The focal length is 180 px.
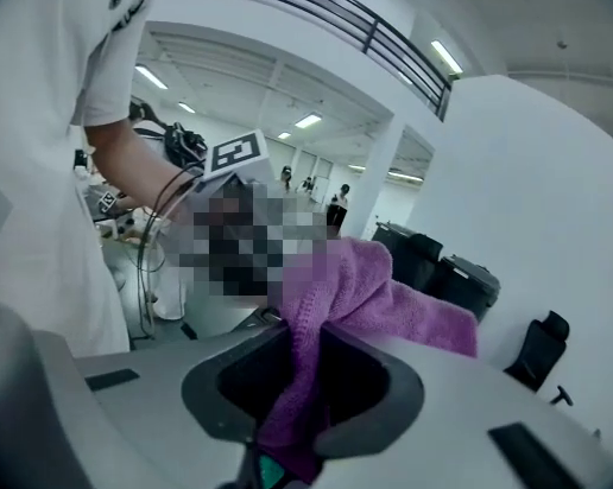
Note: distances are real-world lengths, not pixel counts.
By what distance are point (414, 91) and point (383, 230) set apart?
215.9 cm

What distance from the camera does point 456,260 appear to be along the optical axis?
125.8 cm

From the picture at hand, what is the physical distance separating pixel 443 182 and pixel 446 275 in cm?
147.8

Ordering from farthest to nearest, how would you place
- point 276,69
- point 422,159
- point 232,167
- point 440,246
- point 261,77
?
point 422,159 → point 261,77 → point 276,69 → point 440,246 → point 232,167

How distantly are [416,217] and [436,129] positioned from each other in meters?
1.334

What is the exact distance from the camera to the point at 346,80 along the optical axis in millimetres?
1454

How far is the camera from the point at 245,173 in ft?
0.503

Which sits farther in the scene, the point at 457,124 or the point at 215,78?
the point at 215,78

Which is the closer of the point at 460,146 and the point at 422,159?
the point at 460,146

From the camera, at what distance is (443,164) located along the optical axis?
194.9cm

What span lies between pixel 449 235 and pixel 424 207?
1.853ft

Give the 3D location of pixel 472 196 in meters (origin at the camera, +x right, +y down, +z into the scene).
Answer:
(1.931, -0.536, 1.594)

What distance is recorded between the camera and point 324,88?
80.46 inches

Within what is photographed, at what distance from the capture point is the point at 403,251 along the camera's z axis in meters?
1.582

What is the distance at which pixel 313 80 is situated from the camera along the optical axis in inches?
74.92

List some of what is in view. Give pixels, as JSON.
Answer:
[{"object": "cloth", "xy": [378, 299]}]

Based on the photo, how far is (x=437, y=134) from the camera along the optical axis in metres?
1.972

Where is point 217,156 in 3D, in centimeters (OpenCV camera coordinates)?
(-9.1, -9.0, 16.0)
